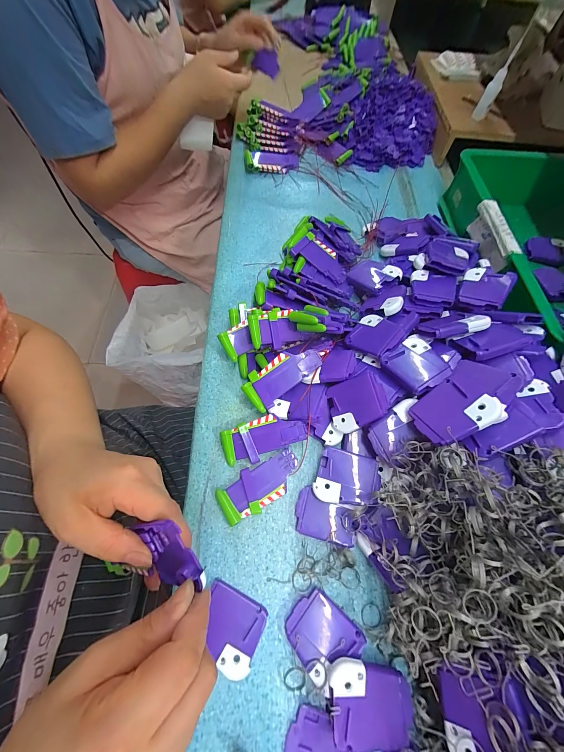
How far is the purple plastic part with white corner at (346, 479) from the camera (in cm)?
28.7
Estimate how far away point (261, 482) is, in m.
0.288
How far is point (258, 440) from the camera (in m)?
0.298
